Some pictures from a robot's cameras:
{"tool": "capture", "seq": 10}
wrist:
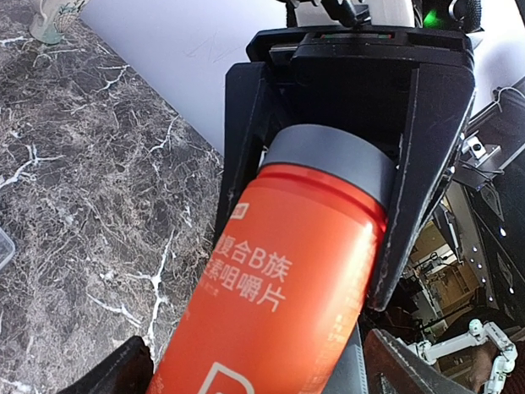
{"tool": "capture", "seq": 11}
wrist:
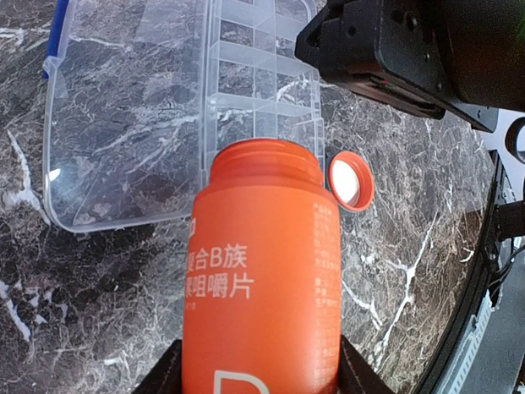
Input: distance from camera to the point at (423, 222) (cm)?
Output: ~29.5 cm.
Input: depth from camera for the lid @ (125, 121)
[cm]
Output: ~17.0 cm.
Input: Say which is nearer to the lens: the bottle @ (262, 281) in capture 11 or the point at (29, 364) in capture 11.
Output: The bottle @ (262, 281) in capture 11.
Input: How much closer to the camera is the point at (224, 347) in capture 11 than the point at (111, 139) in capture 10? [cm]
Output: 35.0 cm.
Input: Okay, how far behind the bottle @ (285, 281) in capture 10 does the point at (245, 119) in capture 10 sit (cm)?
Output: ~3.6 cm.
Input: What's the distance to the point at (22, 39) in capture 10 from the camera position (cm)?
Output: ~32.8 cm.
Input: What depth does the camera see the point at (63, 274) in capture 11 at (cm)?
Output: ~13.5 cm.
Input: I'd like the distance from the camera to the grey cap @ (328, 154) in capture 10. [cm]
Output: ~7.8 cm.
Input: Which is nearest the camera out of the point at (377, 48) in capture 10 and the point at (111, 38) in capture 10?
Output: The point at (377, 48) in capture 10.
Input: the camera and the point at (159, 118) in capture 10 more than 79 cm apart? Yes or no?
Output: No.
